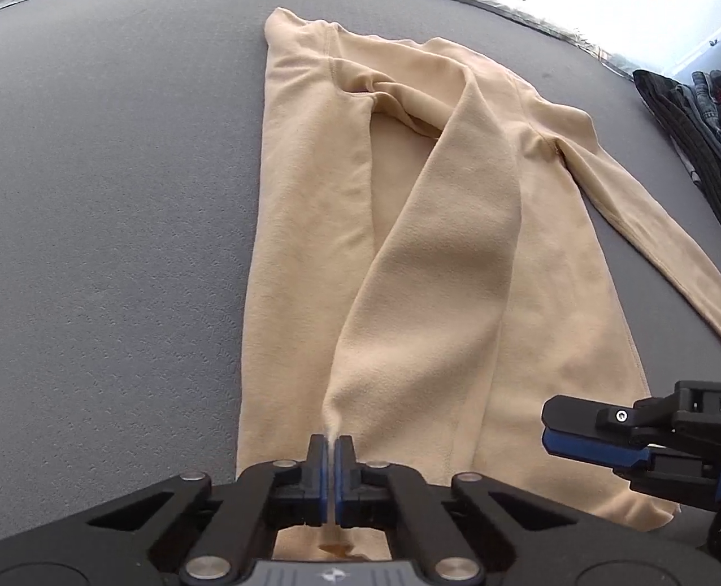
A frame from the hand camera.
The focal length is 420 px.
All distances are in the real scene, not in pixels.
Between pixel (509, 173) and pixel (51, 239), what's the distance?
roughly 27 cm

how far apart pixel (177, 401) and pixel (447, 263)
roughly 15 cm

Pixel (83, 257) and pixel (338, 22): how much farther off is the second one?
roughly 20 cm

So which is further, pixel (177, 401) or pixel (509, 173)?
pixel (509, 173)

